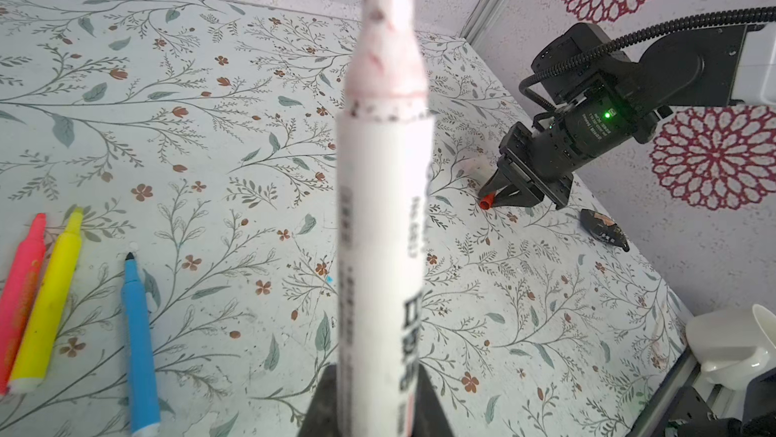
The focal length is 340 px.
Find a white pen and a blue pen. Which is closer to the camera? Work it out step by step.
White pen: pixel (386, 123), depth ~ 5.0 cm
Blue pen: pixel (146, 413), depth ~ 21.4 cm
Comparison: 5.0 < 21.4
Closer: white pen
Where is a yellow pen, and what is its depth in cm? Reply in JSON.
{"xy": [29, 370], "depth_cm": 20.3}
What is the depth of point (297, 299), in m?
0.306
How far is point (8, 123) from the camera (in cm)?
29.2
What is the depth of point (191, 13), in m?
0.472
